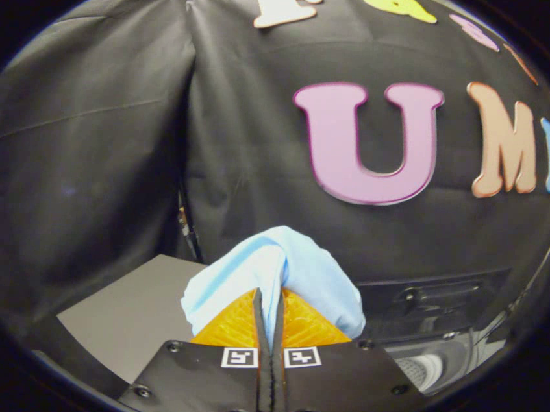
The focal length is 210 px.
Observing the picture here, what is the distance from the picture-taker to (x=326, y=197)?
0.393 m

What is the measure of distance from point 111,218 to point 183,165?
0.700ft

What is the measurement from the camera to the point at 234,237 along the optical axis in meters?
0.475

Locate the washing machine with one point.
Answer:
[437, 360]

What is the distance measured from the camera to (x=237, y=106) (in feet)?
1.067

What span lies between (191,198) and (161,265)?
0.626 feet

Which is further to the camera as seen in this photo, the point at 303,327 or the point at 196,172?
the point at 196,172

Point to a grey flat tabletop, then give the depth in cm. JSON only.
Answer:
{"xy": [132, 315], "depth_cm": 23.0}

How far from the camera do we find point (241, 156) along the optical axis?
37.0 cm

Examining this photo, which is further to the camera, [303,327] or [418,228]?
[418,228]

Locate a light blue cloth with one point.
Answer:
(301, 269)

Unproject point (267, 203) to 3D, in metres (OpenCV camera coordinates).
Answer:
(-0.014, -0.006, 0.409)

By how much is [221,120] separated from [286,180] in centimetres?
17.3

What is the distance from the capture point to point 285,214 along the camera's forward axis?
1.373 feet

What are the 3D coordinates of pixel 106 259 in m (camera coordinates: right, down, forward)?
(-0.364, 0.134, 0.339)

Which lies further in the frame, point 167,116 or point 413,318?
point 167,116

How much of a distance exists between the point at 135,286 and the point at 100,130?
1.157ft

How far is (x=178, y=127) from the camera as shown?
414 millimetres

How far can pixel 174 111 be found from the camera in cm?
38.1

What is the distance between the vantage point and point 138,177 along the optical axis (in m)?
0.376
